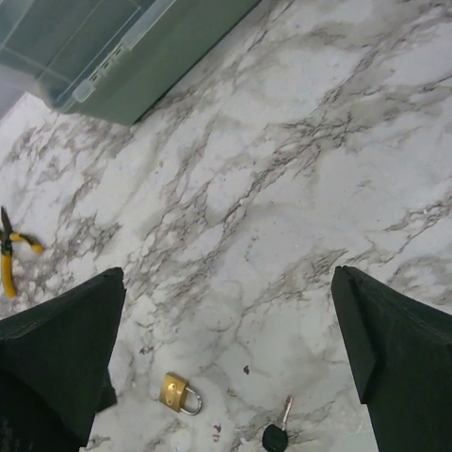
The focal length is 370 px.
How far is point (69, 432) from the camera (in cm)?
10.3
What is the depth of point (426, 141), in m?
0.338
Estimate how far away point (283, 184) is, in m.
0.401
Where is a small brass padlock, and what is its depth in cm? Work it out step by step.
Location: (173, 391)
Edges: (173, 410), (187, 383)
Apparent size = √((187 - 173)² + (410 - 383)²) = 30 px
Physical size ≈ 3.6 cm
Depth = focal length · physical size / apparent size = 370 · 3.6 / 30 = 44.4 cm
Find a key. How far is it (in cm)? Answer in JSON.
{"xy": [274, 435], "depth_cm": 37.9}
